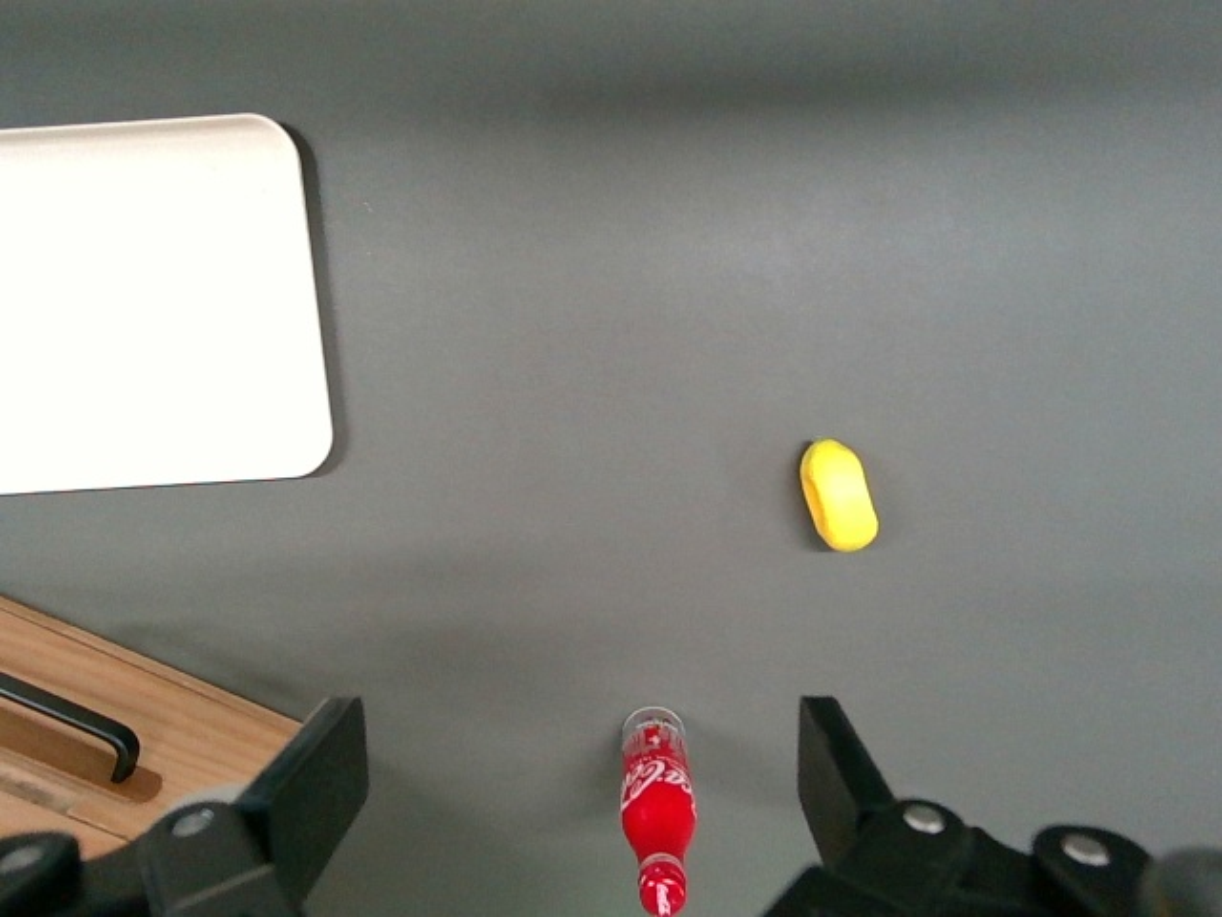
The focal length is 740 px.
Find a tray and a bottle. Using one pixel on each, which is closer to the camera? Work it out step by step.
Tray: at (153, 306), depth ≈ 55.0 cm
Bottle: at (655, 812), depth ≈ 48.5 cm
Depths: 48.5 < 55.0
Answer: bottle
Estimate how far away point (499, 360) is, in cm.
56.1
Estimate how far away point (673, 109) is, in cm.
53.5
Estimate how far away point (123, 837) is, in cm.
47.9
